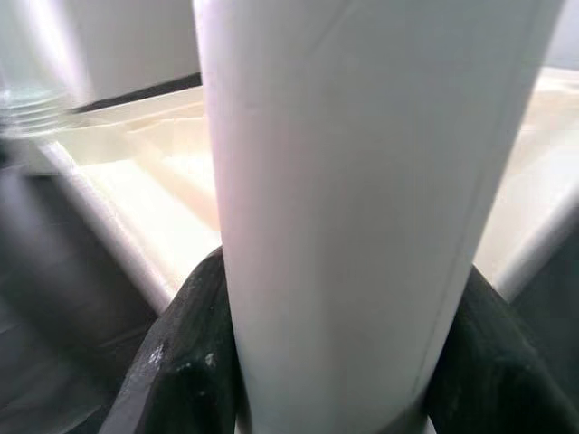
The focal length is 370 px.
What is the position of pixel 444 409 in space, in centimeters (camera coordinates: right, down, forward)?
(2.6, 3.3, 6.1)

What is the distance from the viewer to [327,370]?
57 millimetres

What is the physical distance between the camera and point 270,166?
5.2 cm

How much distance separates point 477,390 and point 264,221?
42 millimetres

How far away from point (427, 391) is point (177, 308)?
1.82 inches

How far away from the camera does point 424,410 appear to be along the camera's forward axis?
0.213 feet

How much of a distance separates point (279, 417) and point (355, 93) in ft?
0.178

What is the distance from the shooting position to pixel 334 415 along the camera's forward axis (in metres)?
0.060

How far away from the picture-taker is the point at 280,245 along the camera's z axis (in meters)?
0.052

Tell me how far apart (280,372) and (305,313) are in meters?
0.013

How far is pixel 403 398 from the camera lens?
61mm

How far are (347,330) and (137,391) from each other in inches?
1.31

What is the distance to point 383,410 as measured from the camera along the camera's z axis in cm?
6.0

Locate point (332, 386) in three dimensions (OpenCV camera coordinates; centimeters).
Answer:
(0.7, 2.8, 5.8)

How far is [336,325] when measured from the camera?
54mm

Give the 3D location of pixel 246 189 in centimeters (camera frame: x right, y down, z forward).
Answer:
(-0.6, -0.3, 5.3)

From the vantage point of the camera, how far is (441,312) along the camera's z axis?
0.186 ft
